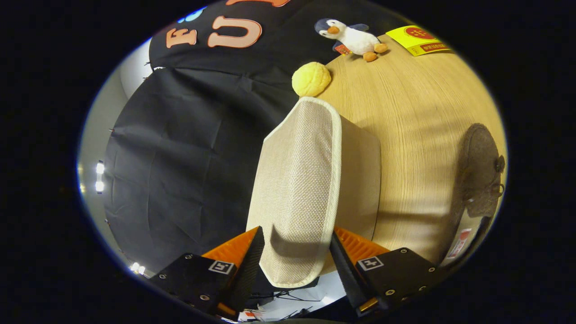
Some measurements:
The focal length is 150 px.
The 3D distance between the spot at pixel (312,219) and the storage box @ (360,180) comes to 11.5 cm.
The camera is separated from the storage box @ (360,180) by 19.9 cm.
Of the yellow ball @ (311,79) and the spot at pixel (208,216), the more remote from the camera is the spot at pixel (208,216).
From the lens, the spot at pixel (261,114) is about 93.6 cm away.
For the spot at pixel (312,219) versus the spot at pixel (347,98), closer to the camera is the spot at pixel (312,219).
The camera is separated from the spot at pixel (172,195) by 61.8 cm.
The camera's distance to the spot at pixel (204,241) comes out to 66.7 cm.
